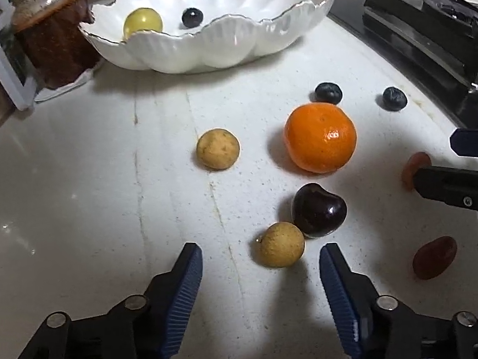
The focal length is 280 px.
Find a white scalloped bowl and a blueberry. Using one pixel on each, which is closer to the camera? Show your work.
White scalloped bowl: pixel (257, 11), depth ~ 33.7 cm
Blueberry: pixel (328, 92), depth ~ 21.1 cm
Depths: 21.1 < 33.7
Answer: blueberry
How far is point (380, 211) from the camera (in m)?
0.159
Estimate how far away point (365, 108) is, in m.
0.216
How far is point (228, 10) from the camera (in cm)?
34.4
